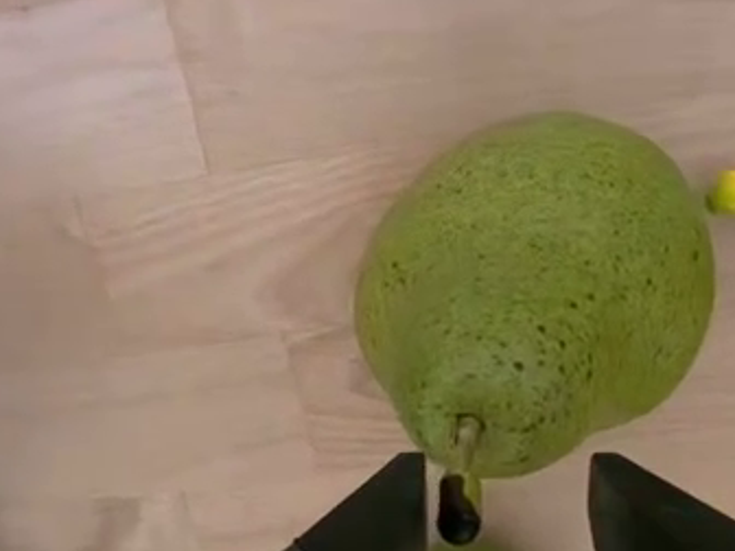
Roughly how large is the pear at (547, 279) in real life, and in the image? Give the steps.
Real span ≈ 7.7 cm
Endpoints: (373, 373), (699, 199)
Apparent span = √((699 - 373)² + (373 - 199)²) = 370 px
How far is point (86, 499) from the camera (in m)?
0.229
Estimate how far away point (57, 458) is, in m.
0.224
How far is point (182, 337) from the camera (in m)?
0.207
